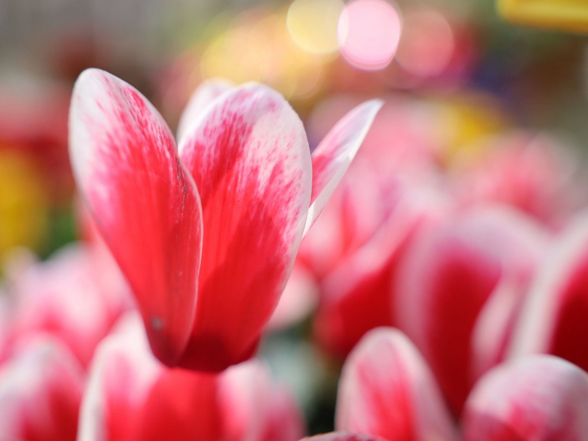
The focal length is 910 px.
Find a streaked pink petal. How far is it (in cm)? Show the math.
Position in the image: (139, 203)
Endpoints: (95, 69), (177, 359)
Size in pixels = √((177 - 95)² + (359 - 69)²) = 301 px
Physical size ≈ 4.0 cm
Depth = focal length × physical size / size in pixels = 910 × 4.0 / 301 = 12.1 cm
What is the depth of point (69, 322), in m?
0.149
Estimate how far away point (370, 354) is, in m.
0.127
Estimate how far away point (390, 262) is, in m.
0.149
